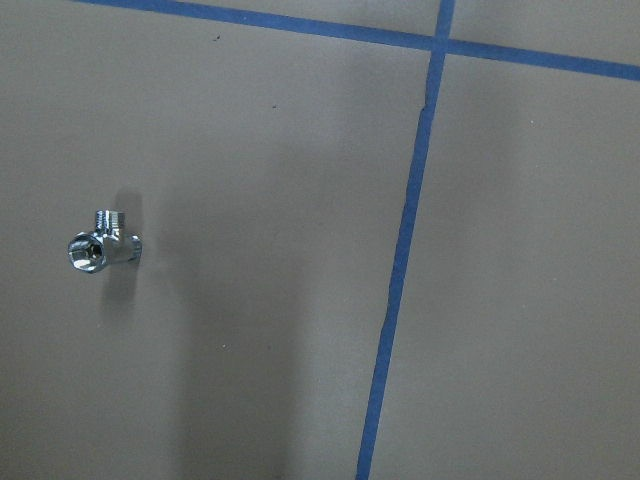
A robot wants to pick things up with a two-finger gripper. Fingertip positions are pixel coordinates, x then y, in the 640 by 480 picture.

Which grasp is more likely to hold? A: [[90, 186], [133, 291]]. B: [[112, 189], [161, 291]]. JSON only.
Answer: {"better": "A", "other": "slips"}

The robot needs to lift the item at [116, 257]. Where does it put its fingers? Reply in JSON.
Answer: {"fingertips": [[62, 243], [157, 242]]}

